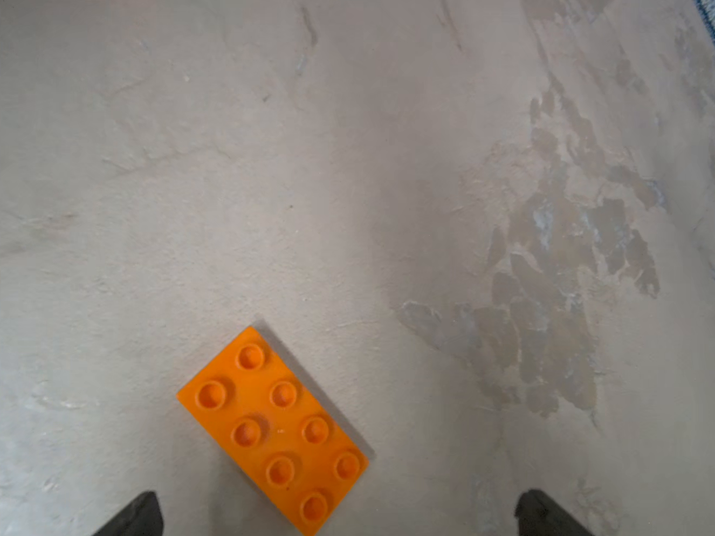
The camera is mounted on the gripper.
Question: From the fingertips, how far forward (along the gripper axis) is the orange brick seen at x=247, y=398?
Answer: approximately 35 millimeters

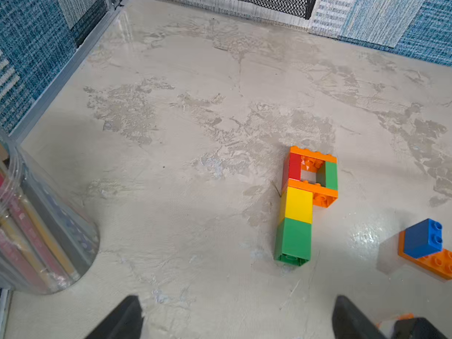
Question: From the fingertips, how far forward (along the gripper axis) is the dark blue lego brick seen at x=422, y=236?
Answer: approximately 156 millimeters

